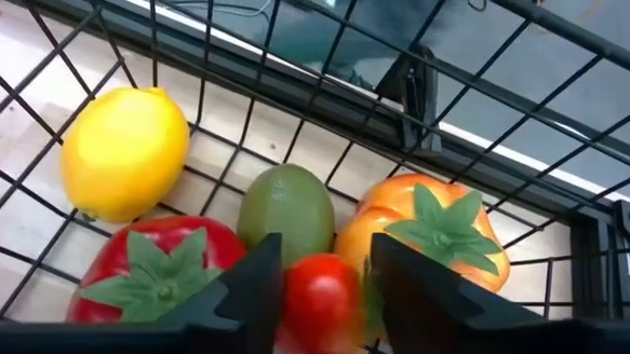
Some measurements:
hand-frame displacement to the yellow lemon located at (121, 151) ... left 9 centimetres, then up 2 centimetres, then forward 5 centimetres
Up/down (gripper camera) from the gripper's centerline to the small round red toy fruit located at (320, 308) ... down
